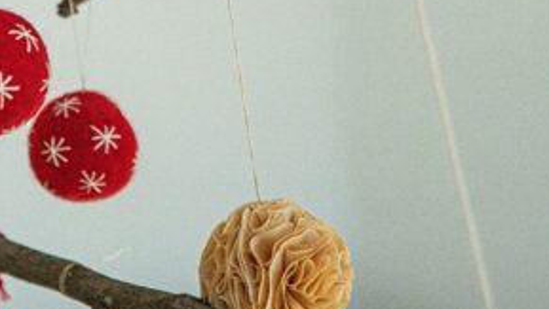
What's the straight distance from the beige paper flower ball at (278, 268) over to the thick wooden branch at (166, 302) (mm)? A rough figure will do.
50 mm

How far away from the viewer does the thick wooden branch at (166, 302) sit (mm)? A rough figure will do.
653 mm

Estimate depth: the beige paper flower ball at (278, 268). [mm] A rough figure will do.
658 mm

Any idea how far point (18, 74) is from point (268, 239) (mm)? A rough figure will do.
134 mm

Estimate depth: point (18, 74). [mm] A rough figure will do.
696 mm

Find the depth of point (268, 239). [mm] A rough figure will do.
666 mm

